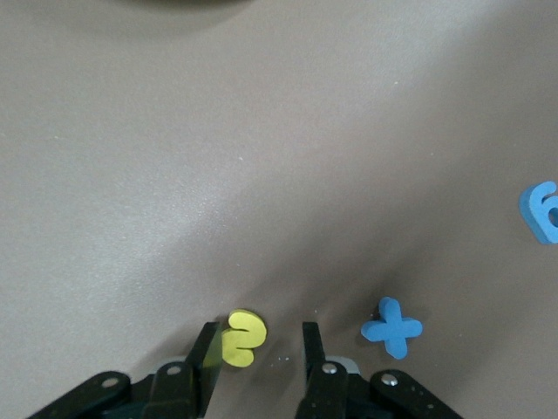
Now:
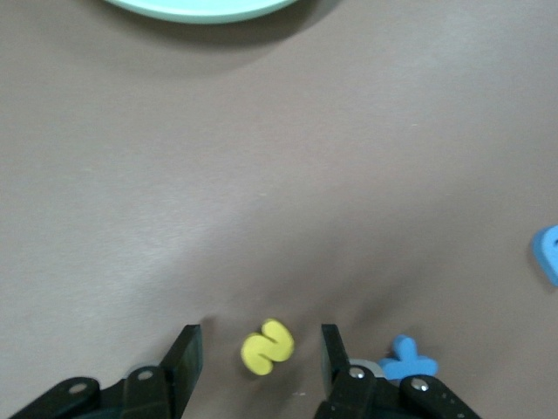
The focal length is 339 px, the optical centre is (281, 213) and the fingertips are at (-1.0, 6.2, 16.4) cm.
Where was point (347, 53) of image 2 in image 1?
[323, 10]
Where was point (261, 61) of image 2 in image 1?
[233, 20]
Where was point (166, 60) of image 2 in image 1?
[133, 21]
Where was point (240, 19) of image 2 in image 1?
out of view
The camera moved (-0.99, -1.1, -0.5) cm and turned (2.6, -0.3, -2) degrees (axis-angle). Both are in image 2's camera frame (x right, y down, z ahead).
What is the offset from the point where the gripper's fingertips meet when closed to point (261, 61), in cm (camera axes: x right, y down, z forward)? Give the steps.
Same point in image 1: (233, 20)
Lens distortion: small, but the shift is too small to rely on once the turn is undone
Estimated depth ~ 19.2 cm
Right of the camera = (x - centre x) * depth / focal length = (261 - 281) * 19.2 / 339 = -1.1 cm
Down from the camera = (y - centre y) * depth / focal length = (61 - 213) * 19.2 / 339 = -8.6 cm
Offset = (right, down, depth) - fingertips = (-1.1, -8.6, 19.2) - (-1.0, 6.2, 16.4) = (-0.1, -14.8, 2.8) cm
Is that point where the fingertips would close? no
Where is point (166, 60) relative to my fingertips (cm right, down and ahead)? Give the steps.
Same point in image 1: (133, 21)
Lens distortion: small
Corrected for the turn = (133, 21) rotated by (-2.6, 0.3, 2) degrees = (145, 36)
Parallax in y = 36 - 60 = -24 px
Pixels from centre = 36 - 213 = -177 px
Depth = (focal length * move down - pixels from centre * move ahead) / parallax = (339 * (-1.1) - (-177) * (-0.5)) / (-24) = (-372.9 - 88.5) / (-24) = -461.4 / (-24) = 19.2 cm
Right of the camera = (x - centre x) * depth / focal length = (166 - 281) * 19.2 / 339 = -6.5 cm
Down from the camera = (y - centre y) * depth / focal length = (60 - 213) * 19.2 / 339 = -8.7 cm
Offset = (right, down, depth) - fingertips = (-6.5, -8.7, 19.2) - (-1.0, 6.2, 16.4) = (-5.5, -14.9, 2.8) cm
Is that point where the fingertips would close? no
